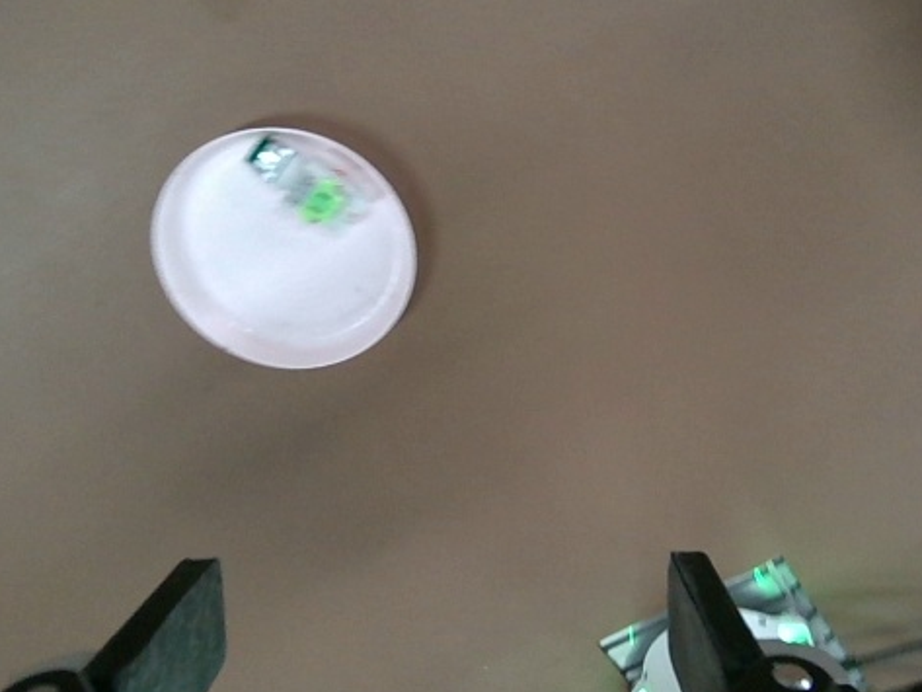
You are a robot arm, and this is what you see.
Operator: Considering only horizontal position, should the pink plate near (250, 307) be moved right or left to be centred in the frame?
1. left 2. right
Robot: 2.
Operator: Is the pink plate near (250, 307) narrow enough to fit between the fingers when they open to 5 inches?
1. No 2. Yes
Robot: 1.
